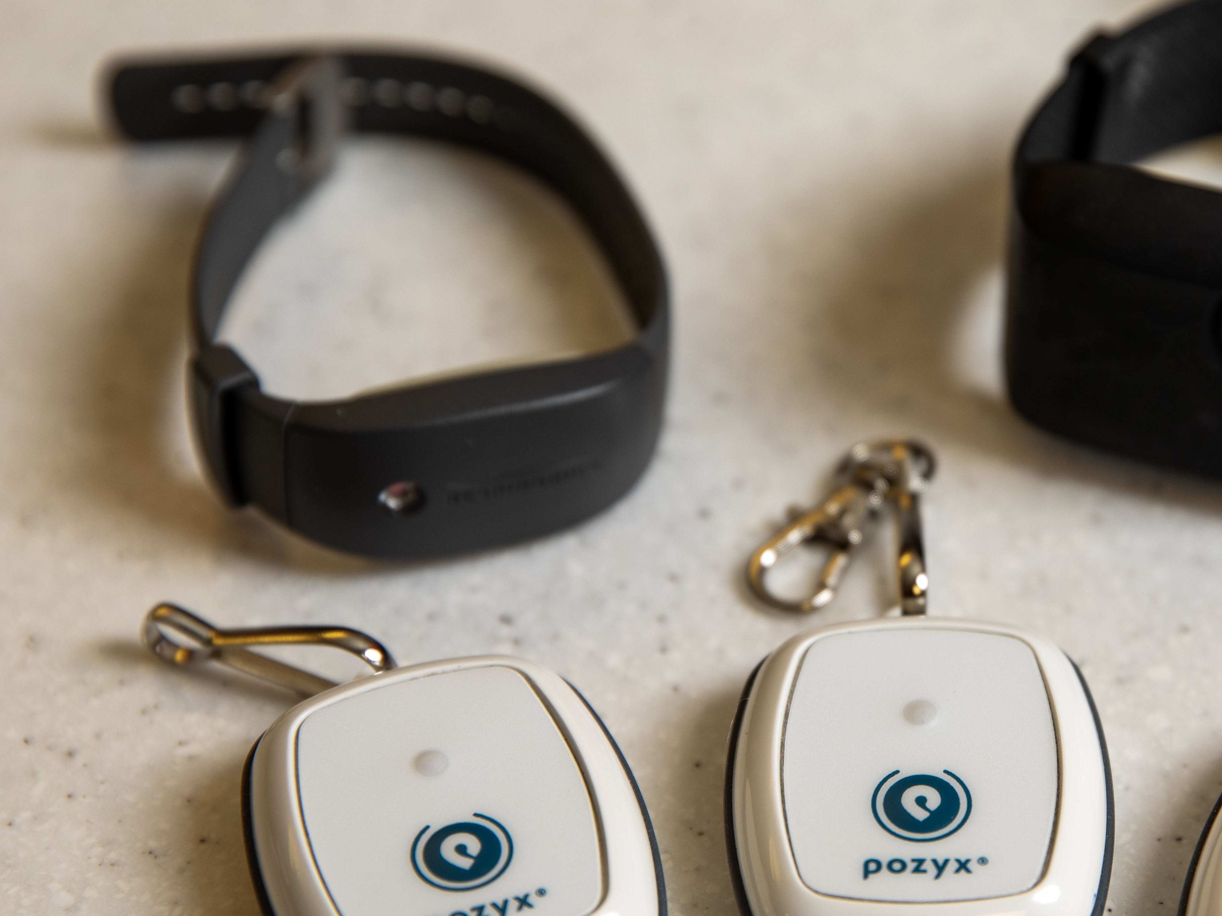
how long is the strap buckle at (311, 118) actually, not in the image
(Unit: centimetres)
1.9 cm
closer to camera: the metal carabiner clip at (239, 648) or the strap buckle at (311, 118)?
the metal carabiner clip
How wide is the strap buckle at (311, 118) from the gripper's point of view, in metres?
0.010 m
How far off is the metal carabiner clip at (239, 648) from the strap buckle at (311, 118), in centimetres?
9.1 cm
